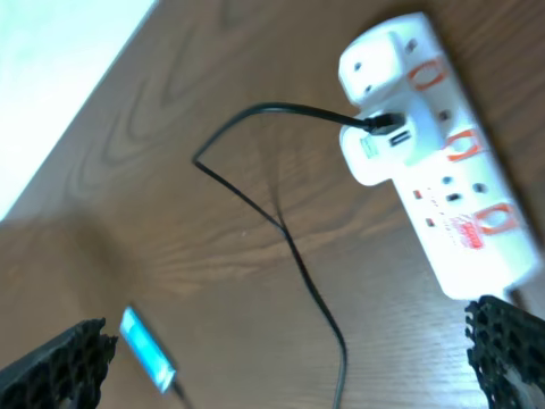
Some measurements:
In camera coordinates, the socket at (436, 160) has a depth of 0.26 m.
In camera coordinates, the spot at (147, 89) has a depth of 0.50 m.
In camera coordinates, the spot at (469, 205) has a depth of 0.25 m.
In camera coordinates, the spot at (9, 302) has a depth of 1.05 m.
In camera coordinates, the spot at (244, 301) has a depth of 0.45 m.
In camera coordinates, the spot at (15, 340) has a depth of 1.03 m.
